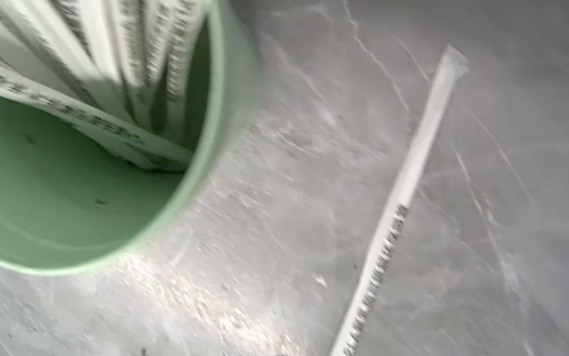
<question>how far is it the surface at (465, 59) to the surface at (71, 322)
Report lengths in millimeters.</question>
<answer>280</answer>
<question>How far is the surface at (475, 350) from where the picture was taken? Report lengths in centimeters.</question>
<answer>29.0</answer>
